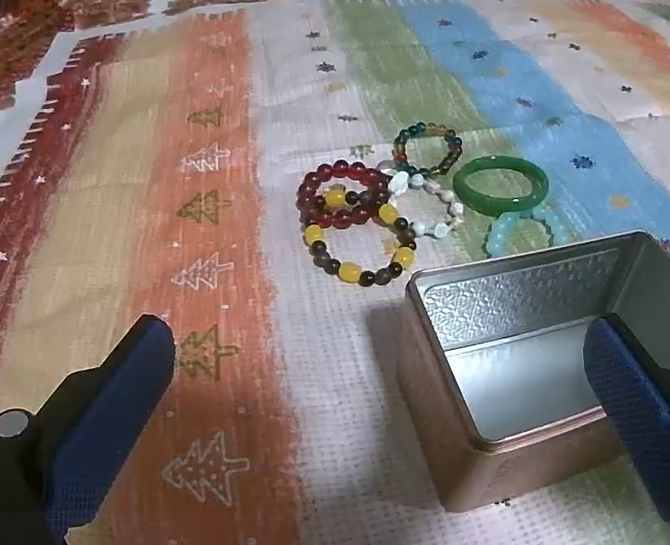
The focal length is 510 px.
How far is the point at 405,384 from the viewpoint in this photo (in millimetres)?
249

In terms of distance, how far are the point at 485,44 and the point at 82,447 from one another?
25.13 inches

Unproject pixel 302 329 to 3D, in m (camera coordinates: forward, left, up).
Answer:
(0.289, 0.019, -0.033)

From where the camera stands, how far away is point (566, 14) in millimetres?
668

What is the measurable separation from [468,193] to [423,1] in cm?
48.8

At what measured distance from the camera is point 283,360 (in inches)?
10.75

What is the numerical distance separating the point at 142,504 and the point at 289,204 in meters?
0.237

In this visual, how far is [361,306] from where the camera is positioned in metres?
0.302

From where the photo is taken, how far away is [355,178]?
0.393m

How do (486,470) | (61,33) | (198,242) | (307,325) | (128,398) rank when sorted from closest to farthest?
(128,398)
(486,470)
(307,325)
(198,242)
(61,33)

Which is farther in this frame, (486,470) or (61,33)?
(61,33)

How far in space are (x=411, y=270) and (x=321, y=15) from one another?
492 millimetres

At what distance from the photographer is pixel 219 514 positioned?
21.0 cm

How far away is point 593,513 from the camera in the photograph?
0.664 ft

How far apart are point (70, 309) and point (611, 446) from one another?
0.320 meters

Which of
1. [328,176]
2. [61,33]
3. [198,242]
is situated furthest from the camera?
[61,33]

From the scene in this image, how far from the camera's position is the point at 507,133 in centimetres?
43.1

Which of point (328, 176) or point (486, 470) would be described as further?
point (328, 176)

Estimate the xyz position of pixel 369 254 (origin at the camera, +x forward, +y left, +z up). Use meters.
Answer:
(0.335, -0.023, 0.012)

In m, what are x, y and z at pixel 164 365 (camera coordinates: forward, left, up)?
(0.112, 0.040, -0.022)

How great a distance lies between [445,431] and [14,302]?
0.290 meters

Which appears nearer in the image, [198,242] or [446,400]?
[446,400]

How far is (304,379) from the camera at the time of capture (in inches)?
10.44
